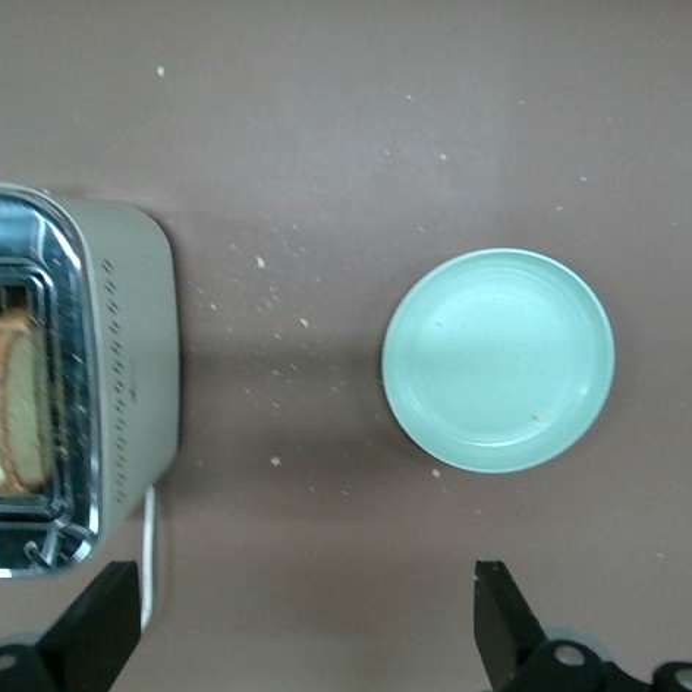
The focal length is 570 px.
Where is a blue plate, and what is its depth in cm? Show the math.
Pixel: (497, 351)
Edge pixels: (383, 361), (613, 361)
Apparent size = 613 - 383 = 230 px
Actual size: about 20.0 cm
Depth = focal length * actual size / apparent size = 570 * 20.0 / 230 = 49.6 cm
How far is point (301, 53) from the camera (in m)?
0.468
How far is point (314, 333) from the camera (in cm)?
51.4
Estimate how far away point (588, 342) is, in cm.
49.5
